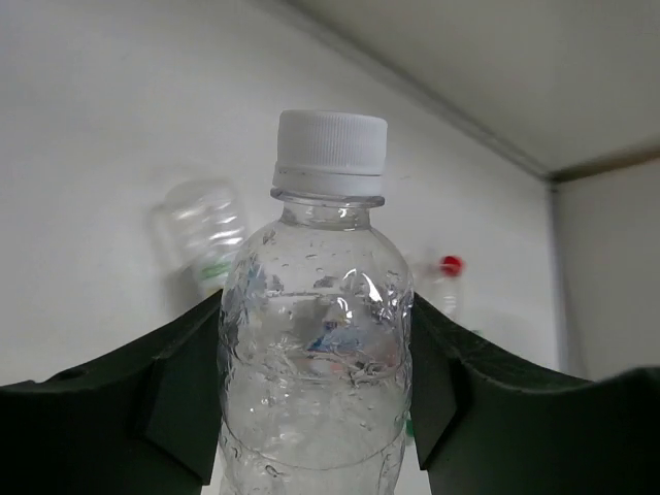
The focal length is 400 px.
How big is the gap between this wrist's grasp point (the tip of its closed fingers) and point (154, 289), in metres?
0.281

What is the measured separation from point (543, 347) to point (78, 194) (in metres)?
0.743

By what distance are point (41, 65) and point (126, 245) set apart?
0.179 meters

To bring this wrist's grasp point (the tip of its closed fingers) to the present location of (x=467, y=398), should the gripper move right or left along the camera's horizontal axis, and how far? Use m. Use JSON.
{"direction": "right", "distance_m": 0.030}

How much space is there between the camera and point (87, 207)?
360 millimetres

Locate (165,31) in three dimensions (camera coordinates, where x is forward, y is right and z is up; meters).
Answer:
(0.435, -0.182, 0.242)

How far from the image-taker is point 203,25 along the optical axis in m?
0.463

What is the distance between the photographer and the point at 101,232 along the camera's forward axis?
1.188 ft

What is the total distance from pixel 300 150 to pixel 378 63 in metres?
0.586

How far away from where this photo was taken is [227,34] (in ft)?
1.570

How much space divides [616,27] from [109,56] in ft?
2.072

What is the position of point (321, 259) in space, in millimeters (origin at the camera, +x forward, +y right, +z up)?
(116, -3, -2)

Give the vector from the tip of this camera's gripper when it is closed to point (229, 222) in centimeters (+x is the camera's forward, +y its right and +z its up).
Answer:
(22.5, -9.0, 4.5)

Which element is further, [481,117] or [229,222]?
[481,117]

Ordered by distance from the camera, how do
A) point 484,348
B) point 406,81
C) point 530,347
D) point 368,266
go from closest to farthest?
point 484,348
point 368,266
point 406,81
point 530,347

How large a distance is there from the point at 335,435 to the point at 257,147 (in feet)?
1.318

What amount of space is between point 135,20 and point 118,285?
28.0 centimetres

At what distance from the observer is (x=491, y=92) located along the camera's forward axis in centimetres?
68.3

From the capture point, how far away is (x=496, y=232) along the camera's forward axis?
707 mm

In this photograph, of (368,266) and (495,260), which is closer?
(368,266)

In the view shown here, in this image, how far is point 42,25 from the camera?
36.9 centimetres

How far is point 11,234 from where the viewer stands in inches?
12.82

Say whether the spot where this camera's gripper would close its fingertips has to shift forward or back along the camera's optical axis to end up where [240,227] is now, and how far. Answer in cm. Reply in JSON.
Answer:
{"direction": "forward", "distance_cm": 23.2}

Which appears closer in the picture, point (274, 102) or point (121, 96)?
point (121, 96)

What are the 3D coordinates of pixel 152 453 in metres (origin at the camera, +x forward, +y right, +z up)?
(0.081, -0.036, -0.040)

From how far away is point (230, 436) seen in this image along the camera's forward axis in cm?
12.6

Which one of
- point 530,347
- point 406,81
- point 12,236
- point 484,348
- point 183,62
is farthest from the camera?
point 530,347
